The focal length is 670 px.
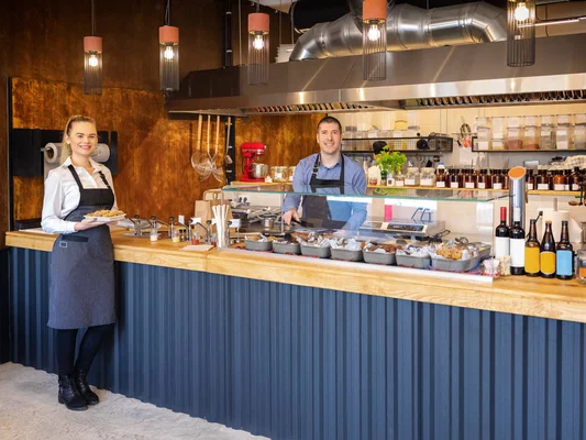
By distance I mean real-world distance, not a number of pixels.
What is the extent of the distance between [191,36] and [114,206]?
294cm

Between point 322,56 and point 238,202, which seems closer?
point 238,202

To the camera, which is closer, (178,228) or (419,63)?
(178,228)

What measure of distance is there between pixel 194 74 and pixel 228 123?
67 centimetres

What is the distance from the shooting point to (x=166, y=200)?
19.9 ft

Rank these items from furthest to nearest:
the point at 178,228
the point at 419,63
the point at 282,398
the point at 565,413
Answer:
the point at 419,63 > the point at 178,228 > the point at 282,398 > the point at 565,413

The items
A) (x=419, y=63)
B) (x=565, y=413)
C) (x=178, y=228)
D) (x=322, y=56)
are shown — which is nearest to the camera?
(x=565, y=413)

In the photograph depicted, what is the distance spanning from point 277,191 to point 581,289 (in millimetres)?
1484

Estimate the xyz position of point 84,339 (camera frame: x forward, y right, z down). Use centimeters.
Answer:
(390, -120, 69)

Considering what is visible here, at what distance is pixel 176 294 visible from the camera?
3748 millimetres

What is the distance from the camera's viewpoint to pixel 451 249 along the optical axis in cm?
287

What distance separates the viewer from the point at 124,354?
4045mm

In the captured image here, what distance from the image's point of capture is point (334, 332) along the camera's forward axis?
314cm

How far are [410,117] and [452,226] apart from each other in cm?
468

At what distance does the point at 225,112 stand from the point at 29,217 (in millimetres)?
2161

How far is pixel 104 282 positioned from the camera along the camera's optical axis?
380cm

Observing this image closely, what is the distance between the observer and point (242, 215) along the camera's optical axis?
3754 millimetres

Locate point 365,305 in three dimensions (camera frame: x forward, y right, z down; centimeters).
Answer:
(302, 33, 38)

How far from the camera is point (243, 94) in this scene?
19.1 ft

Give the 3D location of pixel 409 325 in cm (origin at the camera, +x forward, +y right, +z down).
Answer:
(290, 50, 45)

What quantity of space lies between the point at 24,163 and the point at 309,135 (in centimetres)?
394

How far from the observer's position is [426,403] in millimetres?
2889

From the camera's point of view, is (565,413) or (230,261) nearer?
(565,413)
